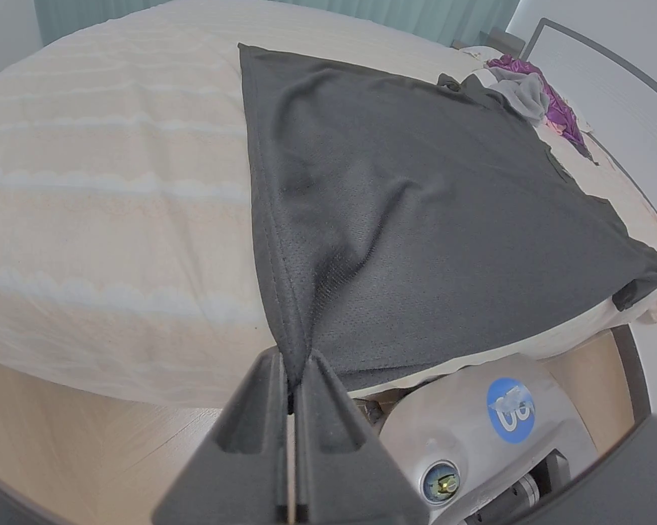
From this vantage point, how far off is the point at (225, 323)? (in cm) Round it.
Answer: 13
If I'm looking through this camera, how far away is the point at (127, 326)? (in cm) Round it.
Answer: 12
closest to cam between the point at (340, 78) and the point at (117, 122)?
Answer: point at (117, 122)
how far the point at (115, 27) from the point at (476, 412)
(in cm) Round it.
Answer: 95
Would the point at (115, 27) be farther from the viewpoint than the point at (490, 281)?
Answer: yes
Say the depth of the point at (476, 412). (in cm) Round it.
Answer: 30
